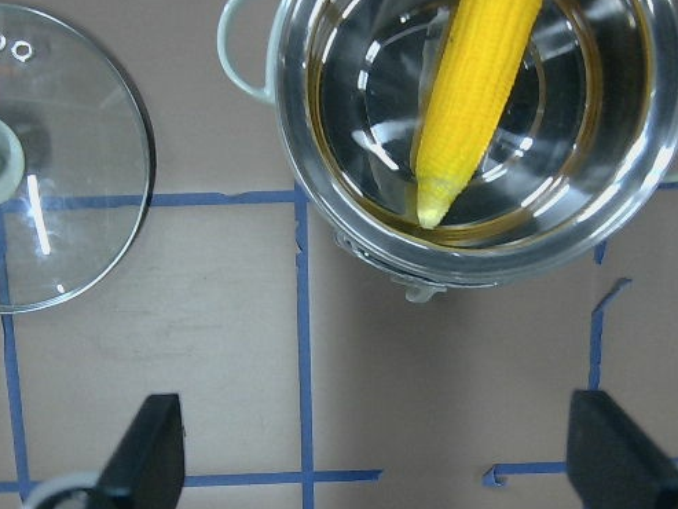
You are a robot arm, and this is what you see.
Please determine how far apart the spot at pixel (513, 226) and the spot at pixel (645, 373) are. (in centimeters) It comes to 21.2 centimeters.
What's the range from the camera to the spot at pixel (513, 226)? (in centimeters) Looks like 42.5 centimeters.
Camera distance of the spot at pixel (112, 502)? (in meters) 0.105 meters or so.
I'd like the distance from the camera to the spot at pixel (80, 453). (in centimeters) Around 53.1 centimeters.
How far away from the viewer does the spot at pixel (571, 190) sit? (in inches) Estimated at 16.6 inches.
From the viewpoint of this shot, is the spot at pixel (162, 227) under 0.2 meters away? nope
